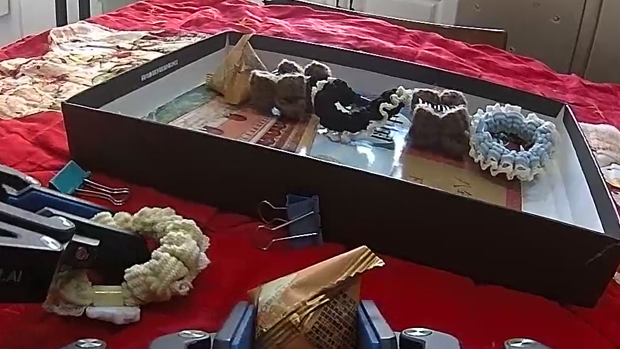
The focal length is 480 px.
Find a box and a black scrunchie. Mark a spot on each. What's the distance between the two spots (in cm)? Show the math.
Box: at (550, 237), depth ≈ 19.1 cm
Black scrunchie: at (342, 111), depth ≈ 32.5 cm
Offset across the image ≈ 11.4 cm
Depth offset = 32.5 - 19.1 = 13.4 cm
Straight-line distance = √(offset across the image² + depth offset²) = √(11.4² + 13.4²) = 17.6 cm
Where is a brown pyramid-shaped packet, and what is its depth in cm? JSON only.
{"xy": [307, 312], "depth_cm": 13.3}
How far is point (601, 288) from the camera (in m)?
0.193
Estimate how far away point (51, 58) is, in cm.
46.3
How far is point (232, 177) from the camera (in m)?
0.237
